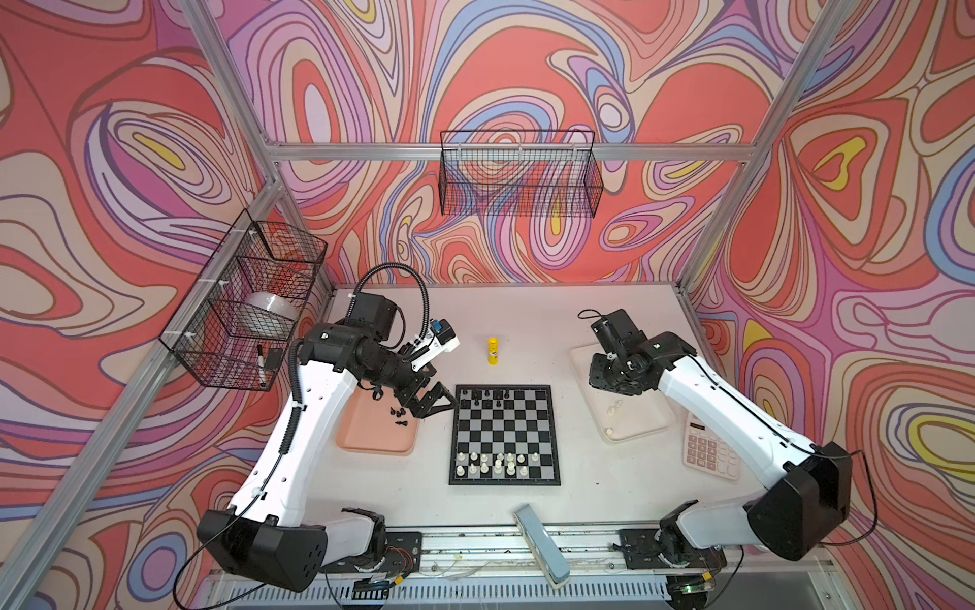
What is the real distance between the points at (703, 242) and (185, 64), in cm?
133.2
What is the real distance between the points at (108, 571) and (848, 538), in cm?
123.9
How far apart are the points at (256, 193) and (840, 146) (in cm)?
125.7
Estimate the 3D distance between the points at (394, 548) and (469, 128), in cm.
94.3
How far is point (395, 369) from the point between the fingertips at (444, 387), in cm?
13.7
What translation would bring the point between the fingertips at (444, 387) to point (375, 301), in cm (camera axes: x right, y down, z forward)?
-8.7, -15.4, -13.7
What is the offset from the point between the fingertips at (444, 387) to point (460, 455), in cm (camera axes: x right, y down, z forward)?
1.9, 18.1, 14.7
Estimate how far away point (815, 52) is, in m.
0.759
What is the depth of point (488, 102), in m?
0.862
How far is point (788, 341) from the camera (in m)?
0.837
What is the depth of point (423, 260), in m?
1.201
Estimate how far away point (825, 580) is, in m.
0.726
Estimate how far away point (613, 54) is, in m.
0.802
